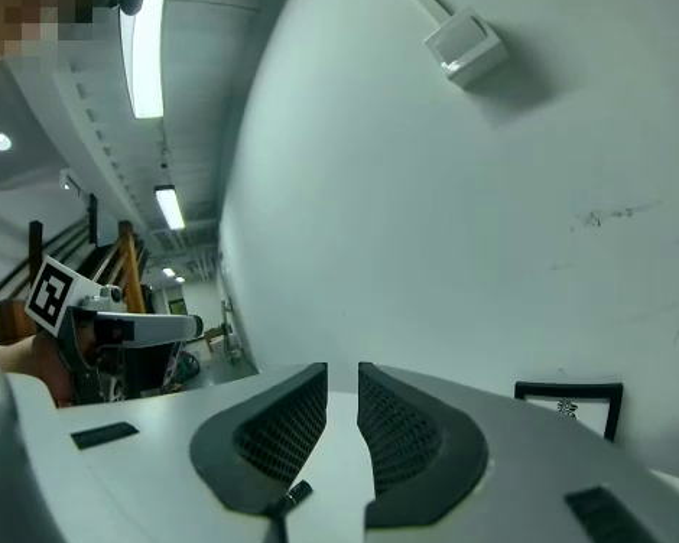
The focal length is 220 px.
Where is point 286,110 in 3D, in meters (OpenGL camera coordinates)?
(-0.188, 0.572, -0.651)

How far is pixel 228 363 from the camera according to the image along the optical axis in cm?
345.9

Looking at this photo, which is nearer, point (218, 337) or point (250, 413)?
point (250, 413)

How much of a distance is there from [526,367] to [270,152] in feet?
3.44

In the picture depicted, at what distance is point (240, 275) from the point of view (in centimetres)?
206.0

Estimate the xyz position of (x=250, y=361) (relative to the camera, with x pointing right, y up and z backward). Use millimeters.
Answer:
(-1408, -1454, -3224)

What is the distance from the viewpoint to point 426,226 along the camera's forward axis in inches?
13.85

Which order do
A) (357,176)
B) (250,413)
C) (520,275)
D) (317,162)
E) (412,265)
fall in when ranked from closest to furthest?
(250,413)
(520,275)
(412,265)
(357,176)
(317,162)

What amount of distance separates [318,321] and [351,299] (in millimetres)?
254

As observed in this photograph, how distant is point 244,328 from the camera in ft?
8.66

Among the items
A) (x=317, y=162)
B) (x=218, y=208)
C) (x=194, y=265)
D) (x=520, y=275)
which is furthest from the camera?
(x=194, y=265)

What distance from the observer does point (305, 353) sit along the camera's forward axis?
97.8 centimetres

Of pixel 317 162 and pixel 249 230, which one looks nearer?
pixel 317 162

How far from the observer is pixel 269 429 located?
0.07 m

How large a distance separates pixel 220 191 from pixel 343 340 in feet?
8.24

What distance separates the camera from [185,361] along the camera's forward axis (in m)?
3.13

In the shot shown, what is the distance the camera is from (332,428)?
44.2 cm

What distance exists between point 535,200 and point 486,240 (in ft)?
0.28

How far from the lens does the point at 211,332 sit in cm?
450.7

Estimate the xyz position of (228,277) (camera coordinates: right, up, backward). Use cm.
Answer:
(-156.0, -10.4, -288.7)

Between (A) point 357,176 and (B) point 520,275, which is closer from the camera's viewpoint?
(B) point 520,275

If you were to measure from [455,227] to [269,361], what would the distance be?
73.88 inches

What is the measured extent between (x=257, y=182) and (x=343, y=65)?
0.79m
